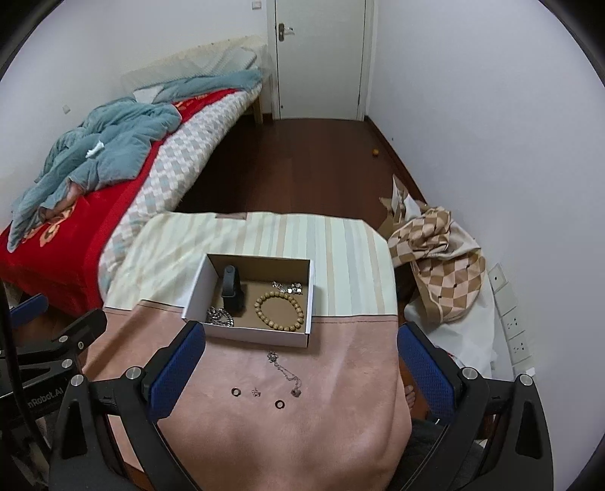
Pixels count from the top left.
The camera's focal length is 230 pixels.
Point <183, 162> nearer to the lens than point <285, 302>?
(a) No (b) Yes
(a)

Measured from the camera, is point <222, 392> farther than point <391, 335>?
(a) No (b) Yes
(a)

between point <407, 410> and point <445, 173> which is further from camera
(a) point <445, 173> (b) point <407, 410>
(a)

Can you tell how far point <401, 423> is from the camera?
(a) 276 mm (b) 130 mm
(a)

